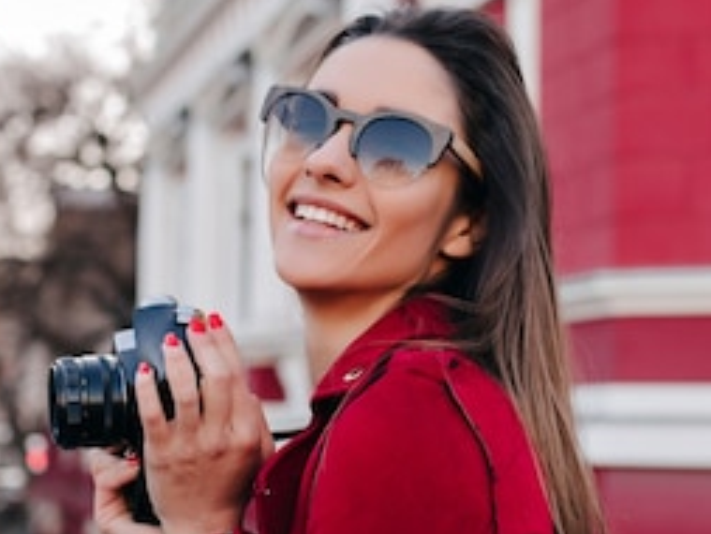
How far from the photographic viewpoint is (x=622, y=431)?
6.42 m

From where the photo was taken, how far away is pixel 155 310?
1387mm

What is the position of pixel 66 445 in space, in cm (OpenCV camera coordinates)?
(-29, 18, 142)

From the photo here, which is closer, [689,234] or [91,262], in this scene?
[689,234]

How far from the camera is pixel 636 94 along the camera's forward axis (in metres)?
6.68

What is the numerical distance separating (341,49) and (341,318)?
12.2 inches

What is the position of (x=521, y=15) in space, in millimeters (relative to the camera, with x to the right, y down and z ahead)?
(875, -1324, 7527)

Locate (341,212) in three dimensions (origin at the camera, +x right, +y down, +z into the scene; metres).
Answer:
(-0.02, -0.06, 1.51)

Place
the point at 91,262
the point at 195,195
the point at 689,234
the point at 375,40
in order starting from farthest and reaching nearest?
the point at 91,262, the point at 195,195, the point at 689,234, the point at 375,40

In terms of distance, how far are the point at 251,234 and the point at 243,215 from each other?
359mm

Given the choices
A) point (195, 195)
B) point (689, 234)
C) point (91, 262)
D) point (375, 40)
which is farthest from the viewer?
point (91, 262)

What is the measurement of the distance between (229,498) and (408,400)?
0.24 meters

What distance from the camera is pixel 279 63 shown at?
11.7 m

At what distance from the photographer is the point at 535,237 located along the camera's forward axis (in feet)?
4.99

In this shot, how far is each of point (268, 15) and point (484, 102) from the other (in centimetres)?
1082

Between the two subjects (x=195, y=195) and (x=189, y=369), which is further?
(x=195, y=195)

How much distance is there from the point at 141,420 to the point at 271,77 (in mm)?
10916

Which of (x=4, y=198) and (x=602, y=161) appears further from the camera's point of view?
(x=4, y=198)

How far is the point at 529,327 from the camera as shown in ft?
4.86

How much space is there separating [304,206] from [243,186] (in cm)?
1221

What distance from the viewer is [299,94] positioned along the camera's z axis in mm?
1537

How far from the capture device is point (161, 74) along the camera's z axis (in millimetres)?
17009

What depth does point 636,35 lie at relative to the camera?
6718 mm
